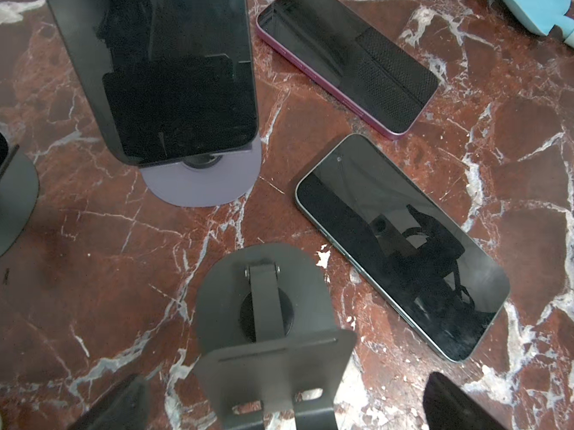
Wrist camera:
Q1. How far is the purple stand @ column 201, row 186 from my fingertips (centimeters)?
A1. Roughly 13.7 cm.

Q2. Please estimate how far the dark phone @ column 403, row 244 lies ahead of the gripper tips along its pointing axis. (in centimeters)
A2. Roughly 10.5 cm.

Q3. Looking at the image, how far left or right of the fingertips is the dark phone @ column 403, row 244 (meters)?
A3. Right 0.078 m.

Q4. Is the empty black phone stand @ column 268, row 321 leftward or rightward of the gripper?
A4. Left.

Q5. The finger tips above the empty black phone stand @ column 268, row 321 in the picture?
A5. No.

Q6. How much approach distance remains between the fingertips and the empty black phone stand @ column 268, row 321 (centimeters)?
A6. Roughly 5.7 cm.

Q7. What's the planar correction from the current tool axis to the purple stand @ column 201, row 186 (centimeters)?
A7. Left 5.7 cm / up 2.1 cm.

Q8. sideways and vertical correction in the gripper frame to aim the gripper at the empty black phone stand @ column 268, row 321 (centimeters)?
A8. Left 1.0 cm / down 2.8 cm.

